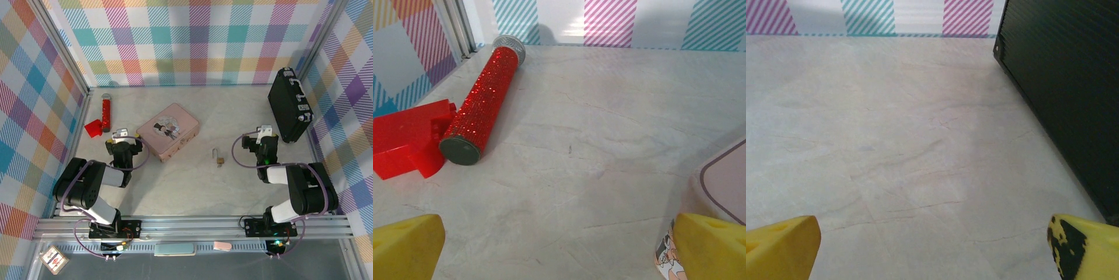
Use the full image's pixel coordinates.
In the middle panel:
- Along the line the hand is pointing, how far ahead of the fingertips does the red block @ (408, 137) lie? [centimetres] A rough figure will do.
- 12 cm.
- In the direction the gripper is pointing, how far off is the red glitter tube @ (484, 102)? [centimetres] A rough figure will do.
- 17 cm.
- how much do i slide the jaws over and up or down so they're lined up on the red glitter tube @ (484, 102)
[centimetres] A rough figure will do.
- Left 8 cm, up 0 cm.
